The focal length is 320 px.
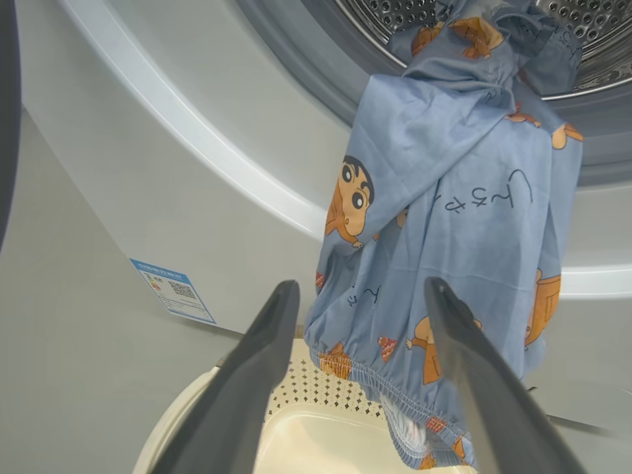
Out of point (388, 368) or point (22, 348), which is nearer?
point (388, 368)

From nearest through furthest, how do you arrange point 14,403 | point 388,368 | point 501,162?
point 501,162, point 388,368, point 14,403

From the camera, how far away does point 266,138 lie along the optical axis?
0.195m

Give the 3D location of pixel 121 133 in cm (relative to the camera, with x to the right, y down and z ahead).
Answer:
(-11.6, -6.2, 20.3)

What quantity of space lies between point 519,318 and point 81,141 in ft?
0.931

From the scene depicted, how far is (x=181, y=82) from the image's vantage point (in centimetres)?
18.1

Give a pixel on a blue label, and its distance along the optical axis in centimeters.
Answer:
(173,289), 35.1 centimeters

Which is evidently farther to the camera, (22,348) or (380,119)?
(22,348)

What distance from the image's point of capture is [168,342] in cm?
41.0

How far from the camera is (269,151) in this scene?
0.201 m

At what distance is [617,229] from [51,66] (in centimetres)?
33.6

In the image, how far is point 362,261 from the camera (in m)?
0.189

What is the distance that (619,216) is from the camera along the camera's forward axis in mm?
163

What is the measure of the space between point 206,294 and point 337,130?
0.232m

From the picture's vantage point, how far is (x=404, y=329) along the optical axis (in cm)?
19.0

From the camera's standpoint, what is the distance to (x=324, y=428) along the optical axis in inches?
13.52

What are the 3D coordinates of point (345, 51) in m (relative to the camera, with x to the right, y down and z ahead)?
(0.014, -0.089, 0.149)

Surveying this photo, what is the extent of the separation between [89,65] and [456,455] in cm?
30.9

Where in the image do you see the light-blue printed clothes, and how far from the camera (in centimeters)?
[461,197], 15.2 centimeters
